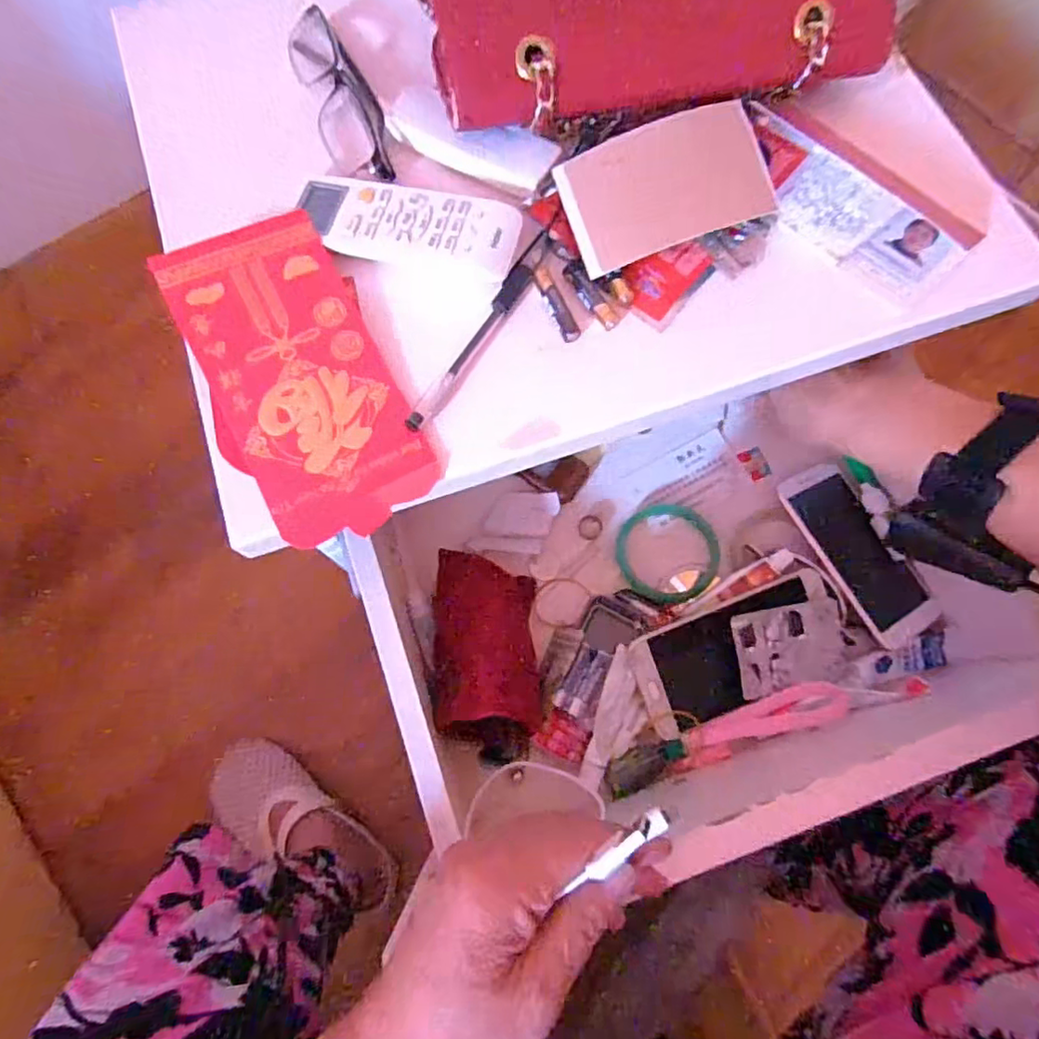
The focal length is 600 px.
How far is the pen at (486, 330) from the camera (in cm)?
31.9
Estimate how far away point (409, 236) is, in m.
0.320
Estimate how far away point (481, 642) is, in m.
0.377
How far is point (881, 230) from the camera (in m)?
0.336
